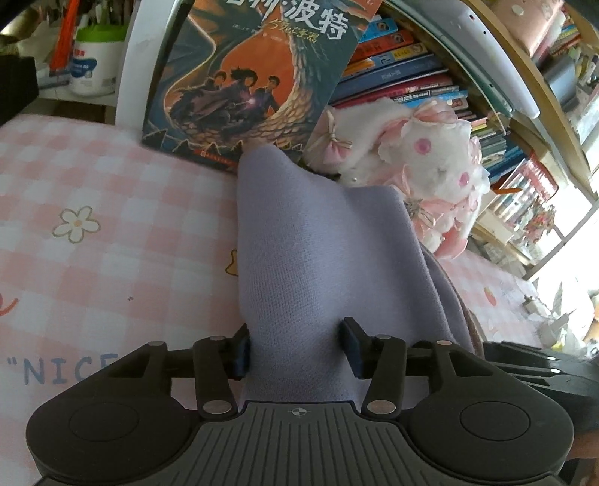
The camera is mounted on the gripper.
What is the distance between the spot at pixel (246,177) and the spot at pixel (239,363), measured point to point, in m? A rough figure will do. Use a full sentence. The vector from the spot at pixel (246,177) to the spot at pixel (239,363) has a length of 0.14 meters.
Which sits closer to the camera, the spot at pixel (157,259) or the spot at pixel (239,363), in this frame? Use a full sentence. Of the spot at pixel (157,259) and the spot at pixel (239,363), the lower depth value goes to the spot at pixel (239,363).
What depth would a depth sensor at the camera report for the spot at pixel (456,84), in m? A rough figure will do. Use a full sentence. The range from the camera to the spot at pixel (456,84) is 0.31 meters.
